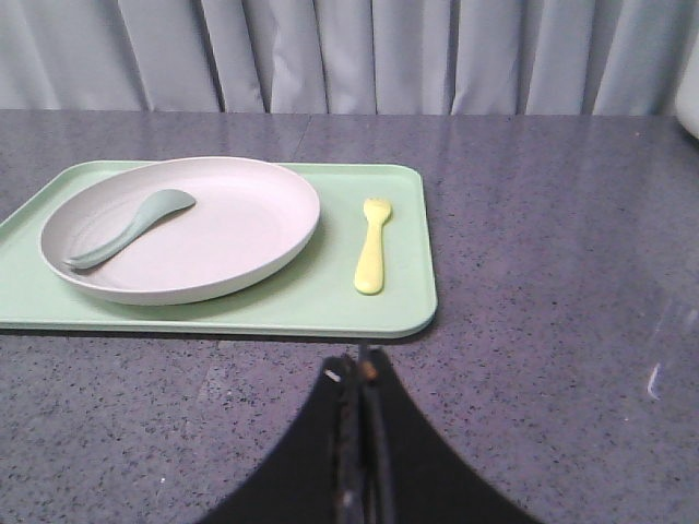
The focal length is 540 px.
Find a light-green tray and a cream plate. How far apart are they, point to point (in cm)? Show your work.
Light-green tray: at (311, 299), depth ≈ 40.1 cm
Cream plate: at (253, 217), depth ≈ 50.4 cm
Gap across the image ≈ 9.1 cm
Depth gap = 50.4 − 40.1 = 10.3 cm
Distance = √(gap across the image² + depth gap²) = √(9.1² + 10.3²) = 13.7 cm
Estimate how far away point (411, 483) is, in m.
0.068
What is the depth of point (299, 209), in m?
0.496
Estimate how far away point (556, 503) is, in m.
0.266
